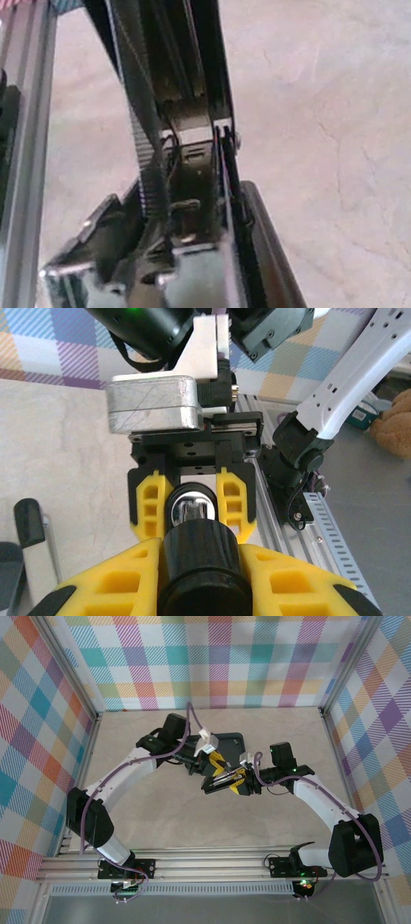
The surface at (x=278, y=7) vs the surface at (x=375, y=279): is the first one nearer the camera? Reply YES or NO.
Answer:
NO.
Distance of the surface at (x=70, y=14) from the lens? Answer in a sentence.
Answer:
From the lens, the surface at (x=70, y=14) is about 67 cm away.
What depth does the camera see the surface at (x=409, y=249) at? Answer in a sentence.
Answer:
The range from the camera to the surface at (x=409, y=249) is 31 cm.
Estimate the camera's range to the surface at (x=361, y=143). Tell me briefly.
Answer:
The depth of the surface at (x=361, y=143) is 38 cm.
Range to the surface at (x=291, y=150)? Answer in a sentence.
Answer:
The surface at (x=291, y=150) lies at roughly 40 cm from the camera.
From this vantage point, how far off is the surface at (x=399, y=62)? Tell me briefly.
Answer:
The camera depth at the surface at (x=399, y=62) is 43 cm.
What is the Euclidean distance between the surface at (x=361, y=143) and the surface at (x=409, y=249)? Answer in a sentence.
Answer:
The 3D distance between the surface at (x=361, y=143) and the surface at (x=409, y=249) comes to 9 cm.
